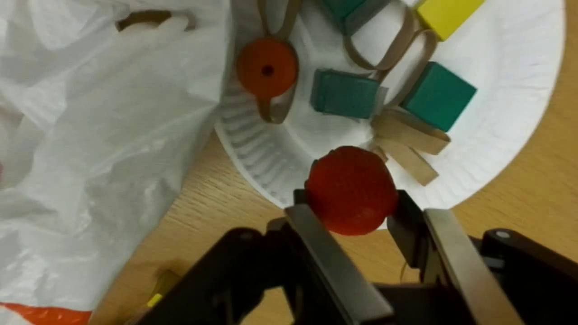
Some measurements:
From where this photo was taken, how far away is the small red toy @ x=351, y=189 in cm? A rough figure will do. 15 cm
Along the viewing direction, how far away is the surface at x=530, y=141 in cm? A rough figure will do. 24 cm
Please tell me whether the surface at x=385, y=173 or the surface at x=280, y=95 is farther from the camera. the surface at x=280, y=95
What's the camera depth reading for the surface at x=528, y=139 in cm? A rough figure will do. 24 cm
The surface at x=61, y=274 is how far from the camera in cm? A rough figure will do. 15 cm
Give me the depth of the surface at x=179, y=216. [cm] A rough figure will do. 26 cm
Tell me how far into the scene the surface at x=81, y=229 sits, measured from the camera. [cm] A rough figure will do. 14 cm
